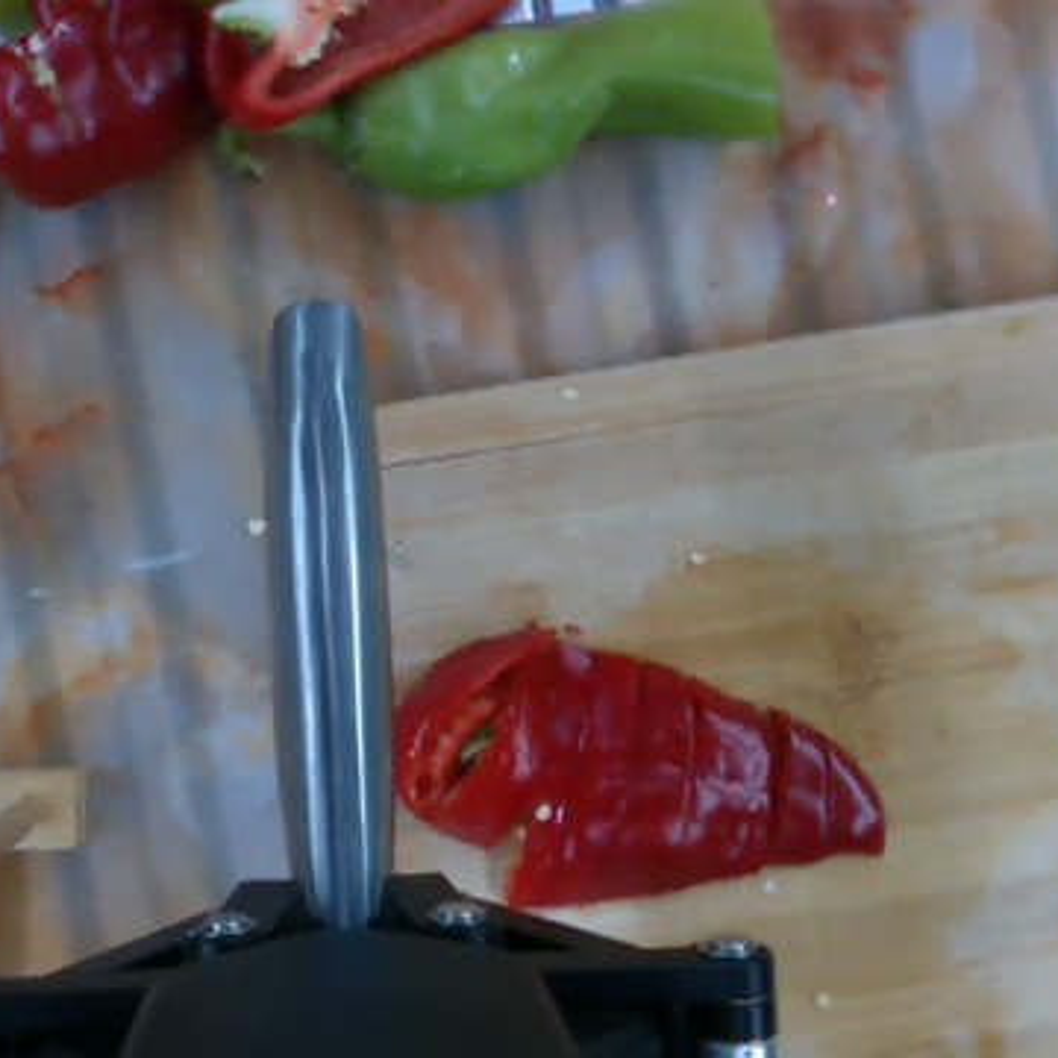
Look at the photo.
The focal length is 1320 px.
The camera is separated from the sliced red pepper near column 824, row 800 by 14 inches.
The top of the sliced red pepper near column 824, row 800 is 1 inch above the table.
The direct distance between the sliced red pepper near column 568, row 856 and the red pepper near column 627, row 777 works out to 1 inch.
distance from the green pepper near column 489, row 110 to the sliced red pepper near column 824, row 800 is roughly 8 inches
